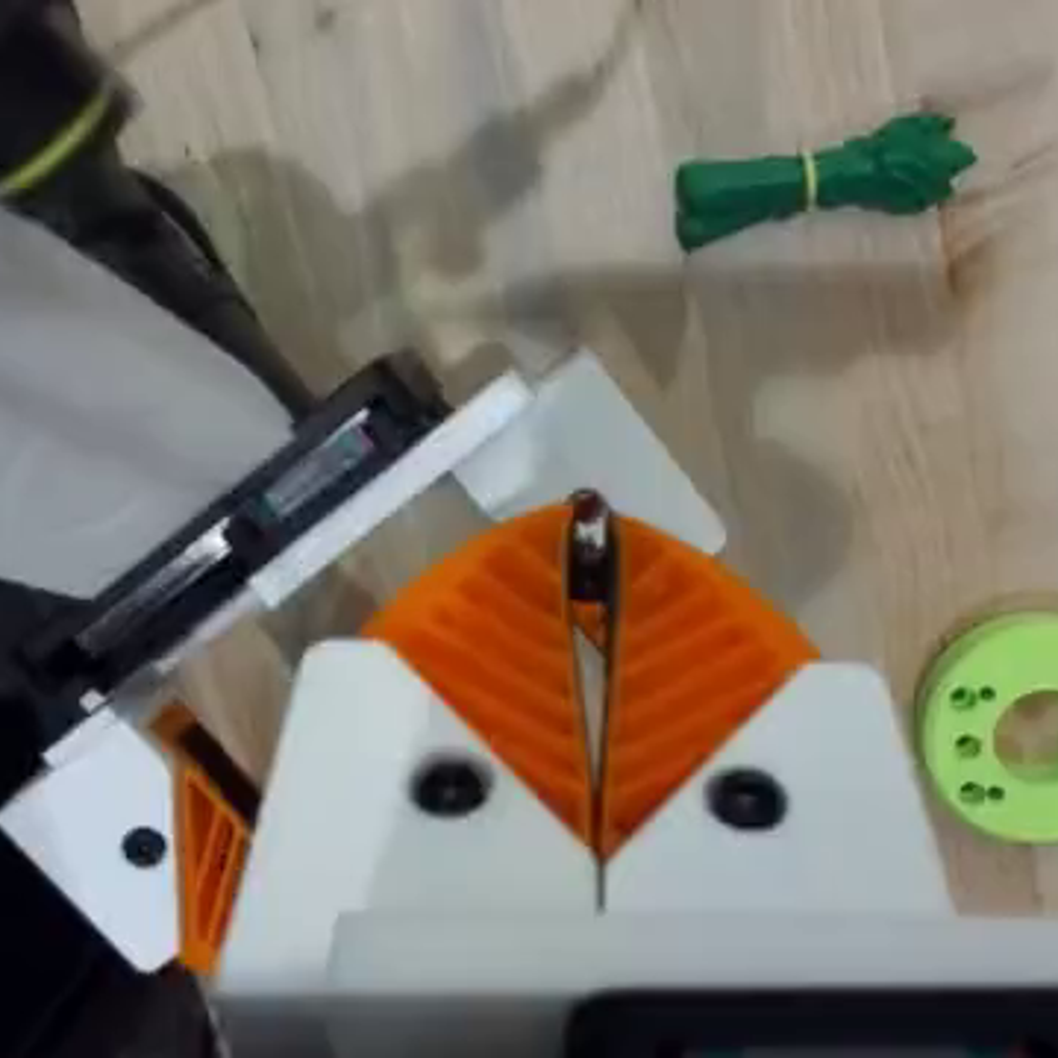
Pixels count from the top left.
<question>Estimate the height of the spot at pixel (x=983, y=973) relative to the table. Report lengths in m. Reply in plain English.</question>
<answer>The spot at pixel (x=983, y=973) is 0.332 m above the table.</answer>
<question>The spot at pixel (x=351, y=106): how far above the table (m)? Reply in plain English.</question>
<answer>Measured up from the table, the spot at pixel (x=351, y=106) is at 0.000 m.</answer>
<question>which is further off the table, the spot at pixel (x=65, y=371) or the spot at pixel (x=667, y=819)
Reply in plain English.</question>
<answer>The one that's higher is the spot at pixel (x=667, y=819).</answer>
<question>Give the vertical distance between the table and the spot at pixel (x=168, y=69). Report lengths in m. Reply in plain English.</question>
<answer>Measured up from the table, the spot at pixel (x=168, y=69) is at 0.000 m.</answer>
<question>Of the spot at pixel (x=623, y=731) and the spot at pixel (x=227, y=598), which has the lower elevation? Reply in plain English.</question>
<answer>The one that's lower is the spot at pixel (x=227, y=598).</answer>
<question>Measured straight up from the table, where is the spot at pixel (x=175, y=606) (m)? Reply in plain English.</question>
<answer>Relative to the table, the height of the spot at pixel (x=175, y=606) is 0.191 m.</answer>
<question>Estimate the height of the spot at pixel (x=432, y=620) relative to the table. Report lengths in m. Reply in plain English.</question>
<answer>The spot at pixel (x=432, y=620) is 0.272 m above the table.</answer>
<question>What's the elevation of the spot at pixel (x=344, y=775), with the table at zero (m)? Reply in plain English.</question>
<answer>The spot at pixel (x=344, y=775) is 0.304 m above the table.</answer>
